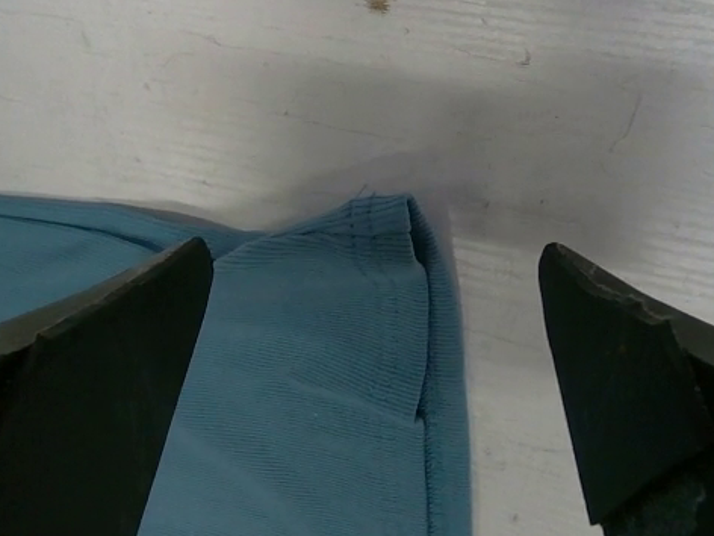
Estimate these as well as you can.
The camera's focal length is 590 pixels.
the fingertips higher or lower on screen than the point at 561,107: lower
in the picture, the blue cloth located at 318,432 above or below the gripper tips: below
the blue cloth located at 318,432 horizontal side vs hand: left
